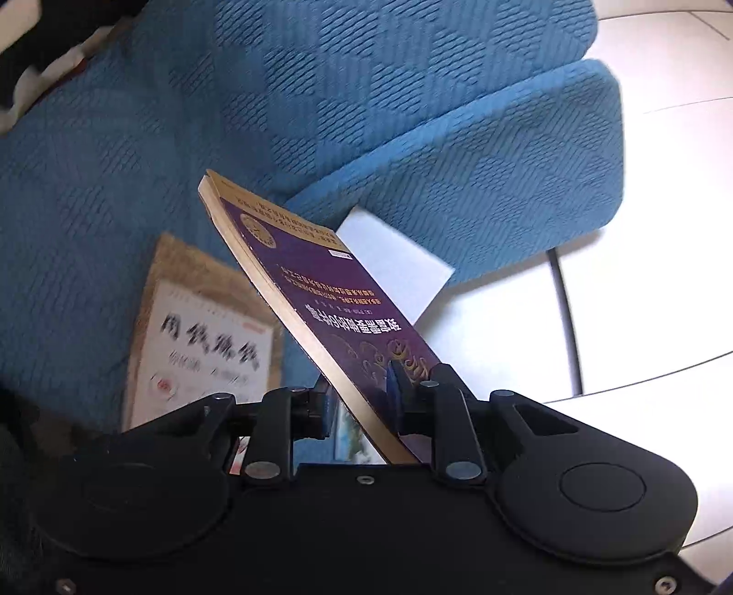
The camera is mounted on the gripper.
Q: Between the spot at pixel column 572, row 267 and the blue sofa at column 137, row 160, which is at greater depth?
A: the spot at pixel column 572, row 267
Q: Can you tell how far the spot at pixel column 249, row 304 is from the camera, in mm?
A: 395 millimeters
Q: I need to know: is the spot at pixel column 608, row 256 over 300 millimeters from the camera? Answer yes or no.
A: yes
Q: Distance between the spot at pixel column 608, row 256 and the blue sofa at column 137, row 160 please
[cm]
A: 84.4 centimeters
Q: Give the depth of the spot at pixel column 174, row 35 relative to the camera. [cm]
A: 26.5 centimeters
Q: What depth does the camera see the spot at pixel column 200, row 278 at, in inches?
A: 13.5 inches
